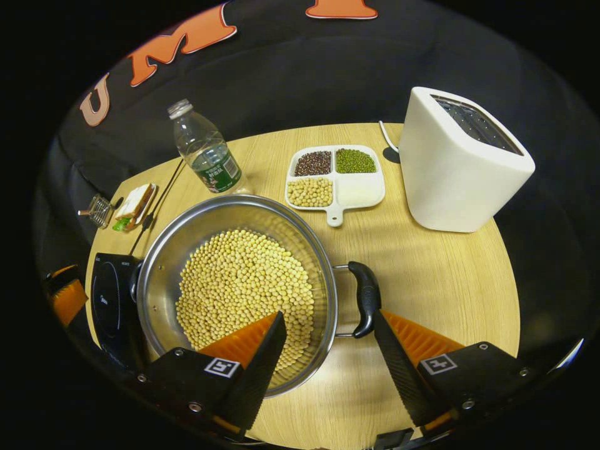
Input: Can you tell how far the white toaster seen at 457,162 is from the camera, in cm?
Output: around 12.4 cm
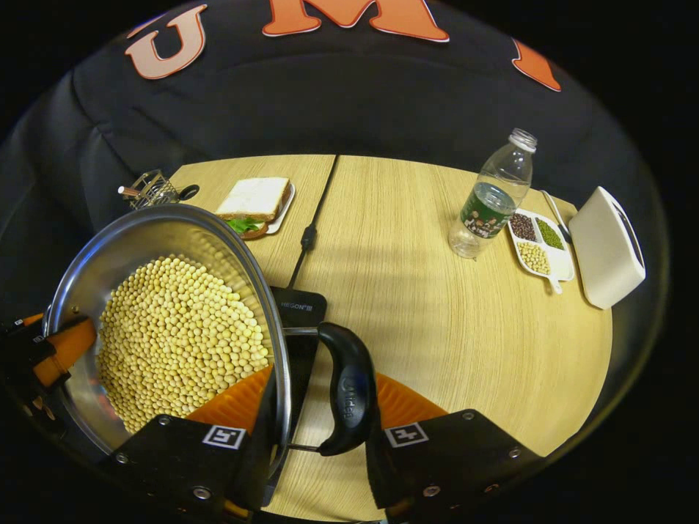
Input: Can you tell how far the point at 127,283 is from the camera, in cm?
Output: around 14.8 cm
